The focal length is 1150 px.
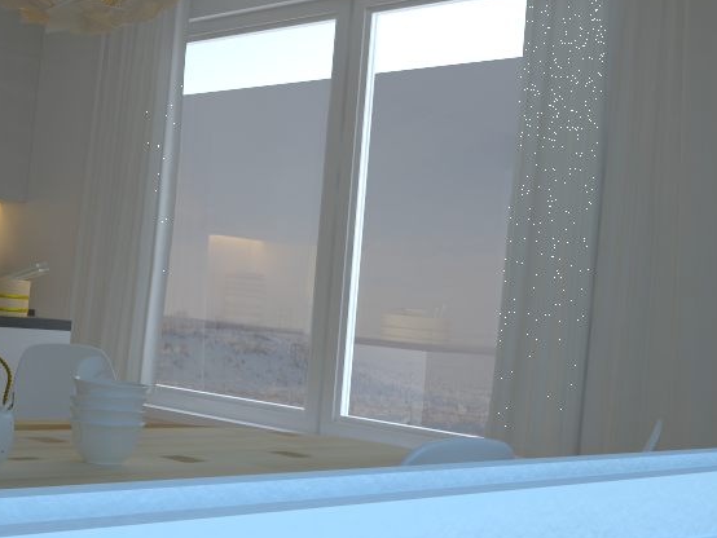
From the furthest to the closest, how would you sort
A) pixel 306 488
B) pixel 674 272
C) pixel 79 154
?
pixel 79 154 > pixel 674 272 > pixel 306 488

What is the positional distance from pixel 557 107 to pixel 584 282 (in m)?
0.64

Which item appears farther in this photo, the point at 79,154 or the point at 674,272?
the point at 79,154

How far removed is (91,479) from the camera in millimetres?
2008

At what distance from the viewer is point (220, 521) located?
0.30 m

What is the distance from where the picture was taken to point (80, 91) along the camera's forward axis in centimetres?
617

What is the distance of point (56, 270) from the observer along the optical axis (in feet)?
20.2

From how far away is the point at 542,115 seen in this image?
13.6 ft

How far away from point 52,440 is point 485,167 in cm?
246

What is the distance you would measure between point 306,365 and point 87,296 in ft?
4.60

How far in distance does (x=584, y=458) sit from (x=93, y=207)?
18.3 feet

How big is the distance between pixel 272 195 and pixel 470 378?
4.49 ft

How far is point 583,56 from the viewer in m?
4.06

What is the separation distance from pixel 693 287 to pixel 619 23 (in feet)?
3.13

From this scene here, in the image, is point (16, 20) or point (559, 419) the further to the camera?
point (16, 20)

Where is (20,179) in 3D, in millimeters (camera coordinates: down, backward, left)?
(-511, -6388, 1924)

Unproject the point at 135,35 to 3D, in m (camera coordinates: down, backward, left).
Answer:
(-1.21, -5.82, 1.15)

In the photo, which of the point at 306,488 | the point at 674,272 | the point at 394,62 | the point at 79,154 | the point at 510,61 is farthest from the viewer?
the point at 79,154

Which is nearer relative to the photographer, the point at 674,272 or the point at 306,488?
the point at 306,488

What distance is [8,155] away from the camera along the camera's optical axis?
20.7 feet

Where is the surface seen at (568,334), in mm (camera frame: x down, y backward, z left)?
(220, -3966, -711)

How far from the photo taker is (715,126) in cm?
382

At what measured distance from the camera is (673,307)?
3.80 m
